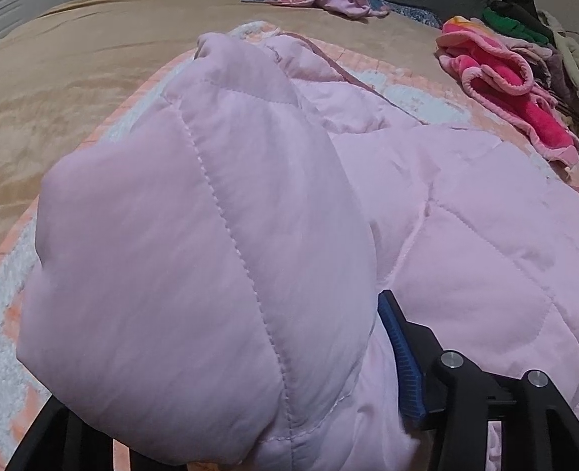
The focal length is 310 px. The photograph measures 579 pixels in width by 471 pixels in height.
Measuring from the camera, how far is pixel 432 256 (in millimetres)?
115

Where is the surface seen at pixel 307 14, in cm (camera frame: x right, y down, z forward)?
(4.6, -67.0, 76.1)

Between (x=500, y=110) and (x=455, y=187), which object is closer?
(x=455, y=187)

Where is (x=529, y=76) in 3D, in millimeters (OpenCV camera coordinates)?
(584, -388, 503)

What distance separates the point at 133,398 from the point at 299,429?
3.9cm

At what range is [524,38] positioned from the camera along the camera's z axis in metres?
1.028

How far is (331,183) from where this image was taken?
0.092 m

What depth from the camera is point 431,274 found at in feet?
0.363

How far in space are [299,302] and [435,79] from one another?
73.9 cm

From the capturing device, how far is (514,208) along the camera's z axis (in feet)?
0.440

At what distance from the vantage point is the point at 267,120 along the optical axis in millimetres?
86

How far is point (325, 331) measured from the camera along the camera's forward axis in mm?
71

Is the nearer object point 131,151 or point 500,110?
point 131,151

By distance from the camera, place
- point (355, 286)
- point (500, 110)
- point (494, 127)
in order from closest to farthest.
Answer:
point (355, 286) < point (494, 127) < point (500, 110)

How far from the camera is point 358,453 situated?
65mm

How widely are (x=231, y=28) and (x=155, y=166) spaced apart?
65.7cm

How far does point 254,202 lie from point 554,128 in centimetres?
78.6

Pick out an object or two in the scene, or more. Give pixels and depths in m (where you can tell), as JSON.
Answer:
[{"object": "pale pink quilted jacket", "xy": [455, 233], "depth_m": 0.123}, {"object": "tan bedspread", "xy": [5, 132]}]
